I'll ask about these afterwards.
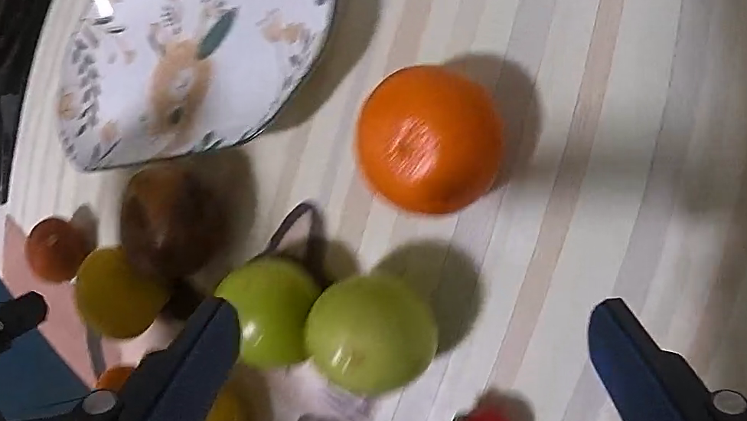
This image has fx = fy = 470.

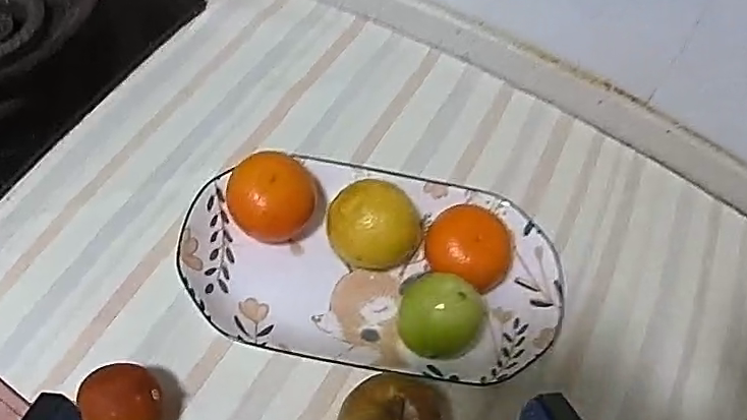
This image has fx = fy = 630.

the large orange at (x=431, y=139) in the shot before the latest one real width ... 61 mm
